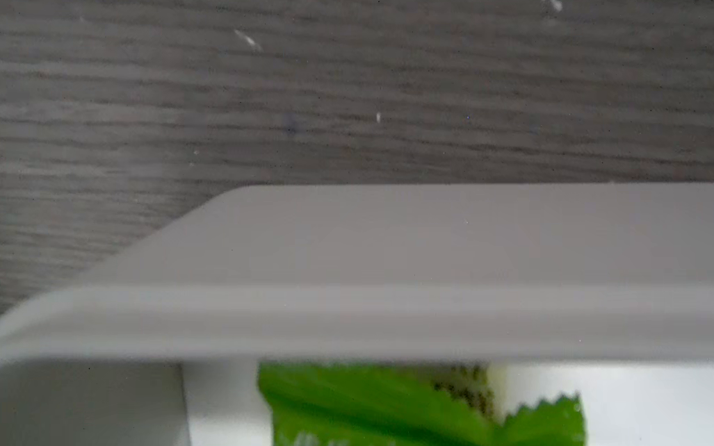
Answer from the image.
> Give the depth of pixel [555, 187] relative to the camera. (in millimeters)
91 mm.
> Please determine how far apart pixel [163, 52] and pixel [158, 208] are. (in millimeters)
31 mm.
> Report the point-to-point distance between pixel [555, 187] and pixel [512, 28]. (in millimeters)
31 mm.
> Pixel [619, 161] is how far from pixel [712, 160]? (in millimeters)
19 mm.
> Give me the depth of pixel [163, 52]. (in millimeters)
96 mm.
